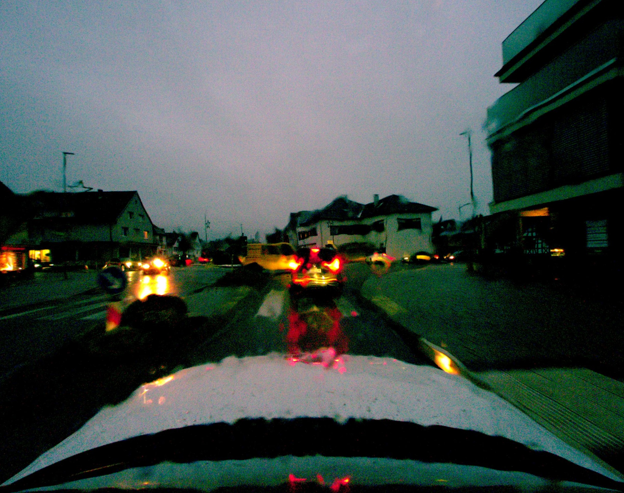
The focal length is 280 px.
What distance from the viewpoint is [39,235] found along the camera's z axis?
39.9 meters

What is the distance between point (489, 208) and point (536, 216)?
195cm

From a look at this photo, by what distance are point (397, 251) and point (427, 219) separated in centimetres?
678

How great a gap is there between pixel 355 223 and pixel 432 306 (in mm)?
43806

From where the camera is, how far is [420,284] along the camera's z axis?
10.5 metres

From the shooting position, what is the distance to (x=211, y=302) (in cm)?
792

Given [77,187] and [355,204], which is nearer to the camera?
[77,187]

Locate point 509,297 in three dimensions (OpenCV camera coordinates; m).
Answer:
(5.10, 1.30, 7.37)

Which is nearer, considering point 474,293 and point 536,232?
point 474,293

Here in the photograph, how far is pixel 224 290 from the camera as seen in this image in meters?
10.4

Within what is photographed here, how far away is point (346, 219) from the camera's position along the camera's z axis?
49290mm

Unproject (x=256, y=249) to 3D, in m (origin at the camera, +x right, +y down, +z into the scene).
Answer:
(-3.60, 0.20, 17.78)

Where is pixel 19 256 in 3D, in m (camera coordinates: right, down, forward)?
(-29.51, 0.98, 26.92)

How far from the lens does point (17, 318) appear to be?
20.9 feet

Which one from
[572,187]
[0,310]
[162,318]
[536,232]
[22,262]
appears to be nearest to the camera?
[162,318]

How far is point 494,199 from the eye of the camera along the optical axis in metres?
13.1

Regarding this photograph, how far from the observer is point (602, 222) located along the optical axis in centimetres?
934

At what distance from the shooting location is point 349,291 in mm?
10435

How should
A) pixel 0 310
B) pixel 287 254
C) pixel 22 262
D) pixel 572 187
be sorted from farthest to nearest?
pixel 22 262
pixel 287 254
pixel 572 187
pixel 0 310

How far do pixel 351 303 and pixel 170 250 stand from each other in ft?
225

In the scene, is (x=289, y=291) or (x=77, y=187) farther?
(x=77, y=187)

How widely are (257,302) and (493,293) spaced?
6681 millimetres

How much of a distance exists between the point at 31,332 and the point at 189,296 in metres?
4.54
